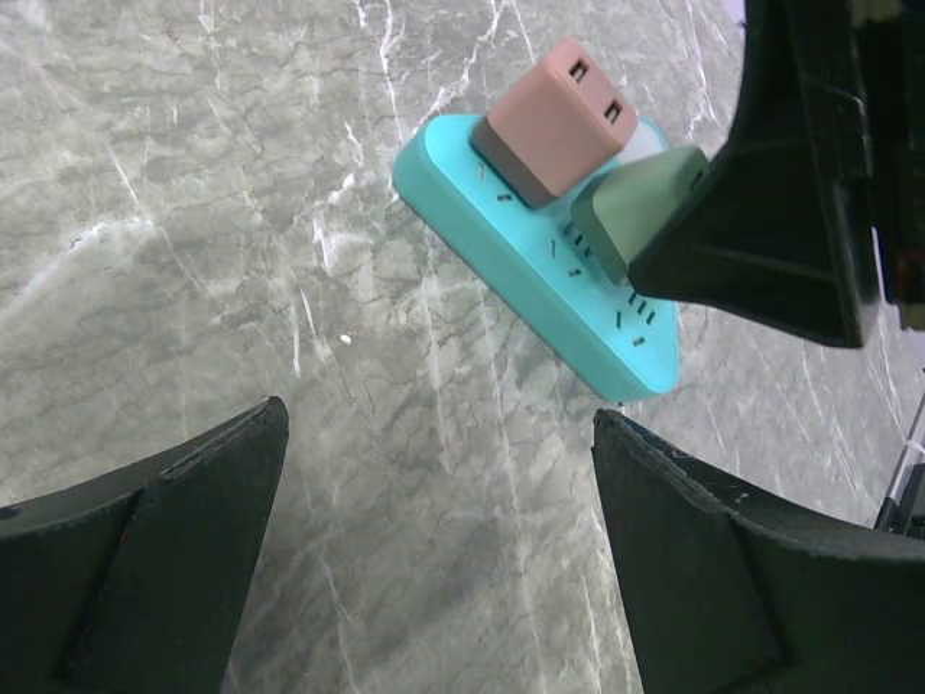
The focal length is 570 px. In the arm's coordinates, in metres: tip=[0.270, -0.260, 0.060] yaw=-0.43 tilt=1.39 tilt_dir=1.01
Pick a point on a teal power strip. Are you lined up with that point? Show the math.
Teal power strip: at (612, 333)
Going straight down, the gripper lands at: (358, 458)
Gap right in the image ~ 0.093 m
Gap up in the image ~ 0.061 m
Image right, in the arm's axes = (cos(yaw), sin(yaw)) = (cos(-0.43), sin(-0.43)) = (0.909, -0.417)
Image up, in the arm's axes = (-sin(yaw), cos(yaw)) = (0.417, 0.909)
Move = gap right * image right + gap up * image up = 0.093 * (0.909, -0.417) + 0.061 * (0.417, 0.909) = (0.110, 0.017) m
Target = tip + move = (0.270, -0.260) + (0.110, 0.017) = (0.380, -0.243) m
Distance to move = sqrt(0.110**2 + 0.017**2) = 0.111 m
Lined up (within 0.02 m)? 0.111 >= 0.02, so no
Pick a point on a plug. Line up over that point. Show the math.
Plug: at (564, 122)
Going straight down, the gripper lands at: (358, 458)
Gap right in the image ~ 0.028 m
Gap up in the image ~ 0.102 m
Image right, in the arm's axes = (cos(yaw), sin(yaw)) = (cos(-0.43), sin(-0.43)) = (0.909, -0.417)
Image up, in the arm's axes = (-sin(yaw), cos(yaw)) = (0.417, 0.909)
Move = gap right * image right + gap up * image up = 0.028 * (0.909, -0.417) + 0.102 * (0.417, 0.909) = (0.068, 0.081) m
Target = tip + move = (0.270, -0.260) + (0.068, 0.081) = (0.338, -0.179) m
Distance to move = sqrt(0.068**2 + 0.081**2) = 0.106 m
Lined up before moving (within 0.02 m)? 0.106 >= 0.02, so no
